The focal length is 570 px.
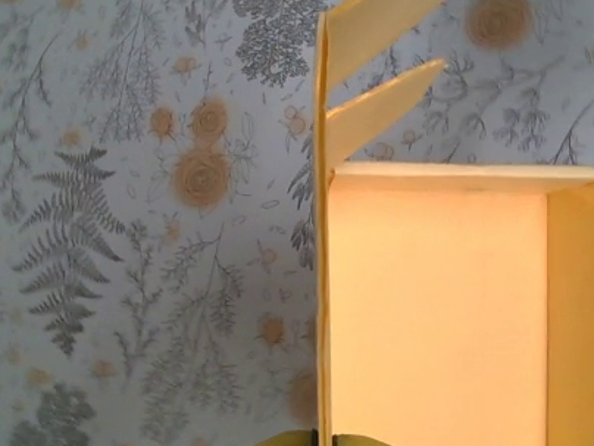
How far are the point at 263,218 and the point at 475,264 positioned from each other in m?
0.18

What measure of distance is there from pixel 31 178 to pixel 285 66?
0.22 metres

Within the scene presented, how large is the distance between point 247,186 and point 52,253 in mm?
167

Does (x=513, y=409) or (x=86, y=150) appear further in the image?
(x=86, y=150)

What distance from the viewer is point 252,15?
0.42 m

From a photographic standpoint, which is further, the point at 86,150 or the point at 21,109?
the point at 21,109

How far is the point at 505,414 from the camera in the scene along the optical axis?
24.2cm

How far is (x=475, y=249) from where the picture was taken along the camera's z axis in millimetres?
241

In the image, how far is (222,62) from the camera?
42.1 cm

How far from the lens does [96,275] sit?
1.390ft

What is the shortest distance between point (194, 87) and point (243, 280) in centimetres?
14.8

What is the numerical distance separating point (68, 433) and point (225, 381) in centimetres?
13.0

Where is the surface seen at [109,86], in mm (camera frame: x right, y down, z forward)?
(-145, -105, 451)

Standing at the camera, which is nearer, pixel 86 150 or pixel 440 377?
pixel 440 377

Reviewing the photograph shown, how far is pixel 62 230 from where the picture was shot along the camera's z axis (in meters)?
0.44

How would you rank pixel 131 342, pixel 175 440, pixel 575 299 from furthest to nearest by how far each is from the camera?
pixel 131 342 → pixel 175 440 → pixel 575 299

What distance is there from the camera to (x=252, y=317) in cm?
37.6

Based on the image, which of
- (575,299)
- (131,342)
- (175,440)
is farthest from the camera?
(131,342)

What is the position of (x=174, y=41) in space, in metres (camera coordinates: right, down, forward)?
(-0.092, -0.135, 0.438)

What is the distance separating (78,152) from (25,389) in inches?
7.23

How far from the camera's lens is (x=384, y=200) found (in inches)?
9.42

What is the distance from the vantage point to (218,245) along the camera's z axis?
39.5 cm

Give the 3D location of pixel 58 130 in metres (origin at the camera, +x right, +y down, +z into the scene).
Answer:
(-0.188, -0.073, 0.461)
